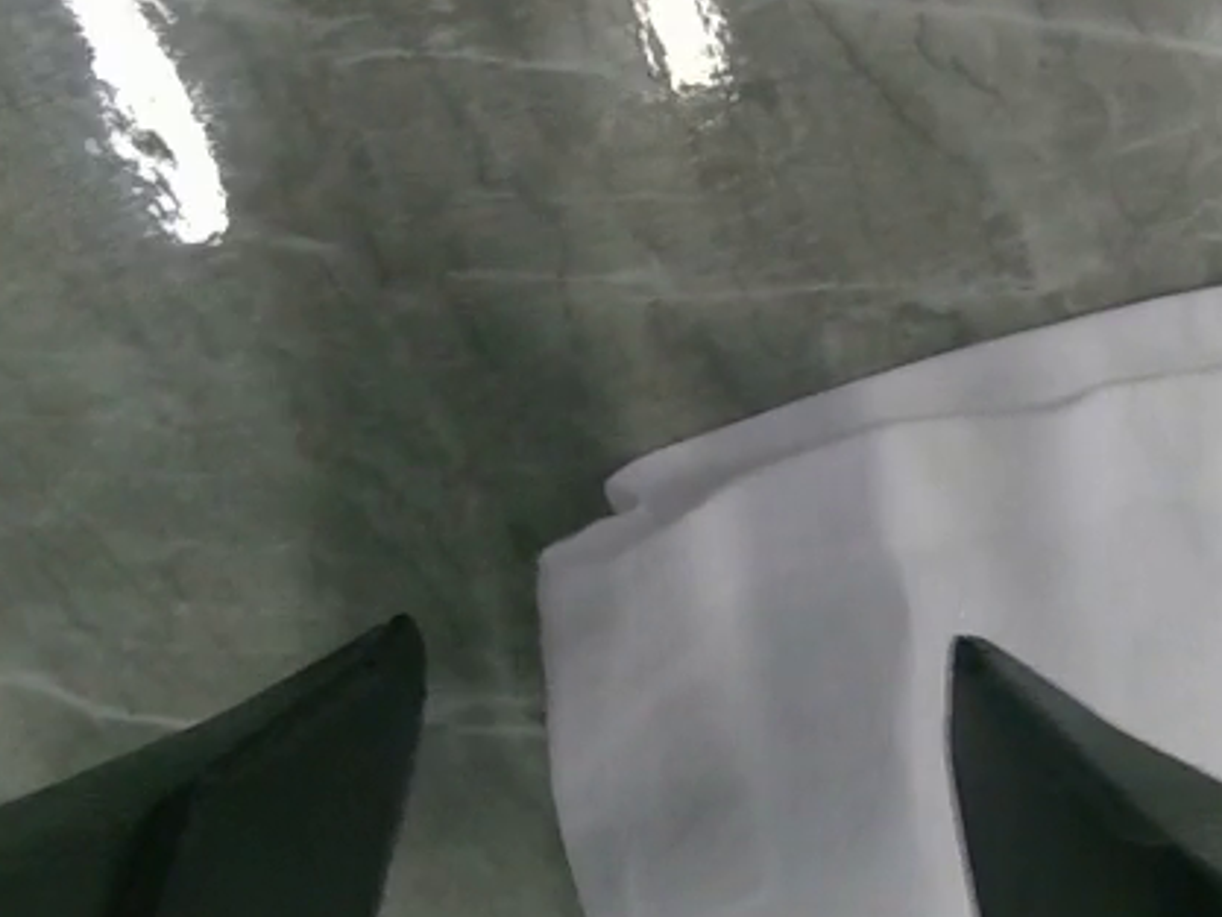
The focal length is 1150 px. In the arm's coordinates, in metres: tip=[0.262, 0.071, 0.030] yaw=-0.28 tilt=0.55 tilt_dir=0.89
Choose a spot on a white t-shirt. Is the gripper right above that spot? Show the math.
White t-shirt: at (1112, 484)
Going straight down, the gripper lands at: (653, 591)
Error right in the picture ~ 0.070 m
Error up in the picture ~ 0.012 m
Picture right, in the arm's axes = (cos(yaw), sin(yaw)) = (cos(-0.28), sin(-0.28)) = (0.961, -0.276)
Picture up, in the arm's axes = (-sin(yaw), cos(yaw)) = (0.276, 0.961)
Move = error right * picture right + error up * picture up = 0.070 * (0.961, -0.276) + 0.012 * (0.276, 0.961) = (0.071, -0.008) m
Goal = tip + move = (0.262, 0.071) + (0.071, -0.008) = (0.333, 0.063) m
Length of the move = sqrt(0.071**2 + (-0.008)**2) = 0.071 m
Lined up (within 0.02 m)? 0.071 >= 0.02, so no
